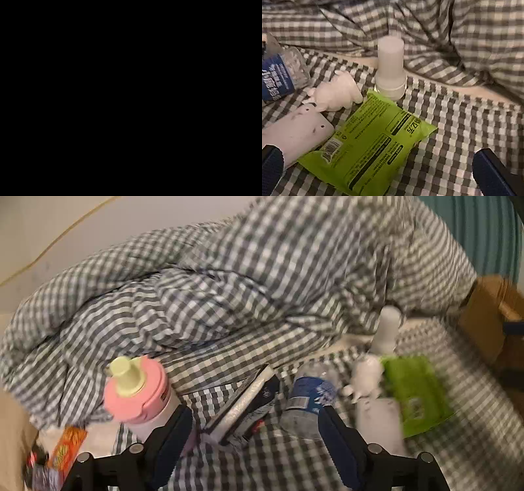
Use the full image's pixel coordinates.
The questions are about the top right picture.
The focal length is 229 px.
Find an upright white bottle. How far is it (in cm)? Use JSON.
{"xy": [390, 67], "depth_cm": 28.5}
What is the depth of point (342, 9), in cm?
35.9
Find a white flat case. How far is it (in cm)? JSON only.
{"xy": [294, 137], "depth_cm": 25.5}
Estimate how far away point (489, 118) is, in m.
0.307
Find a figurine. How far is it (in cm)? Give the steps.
Pixel: (338, 93)
Edge pixels: (315, 109), (355, 82)
Size in pixels = sqrt((355 - 315)^2 + (109 - 82)^2) = 48 px
Real size ≈ 6.3 cm
Distance from the camera = focal length * real size / size in pixels = 229 * 6.3 / 48 = 30.1 cm
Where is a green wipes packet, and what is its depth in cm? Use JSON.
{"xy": [368, 144], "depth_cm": 24.5}
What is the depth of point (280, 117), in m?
0.299
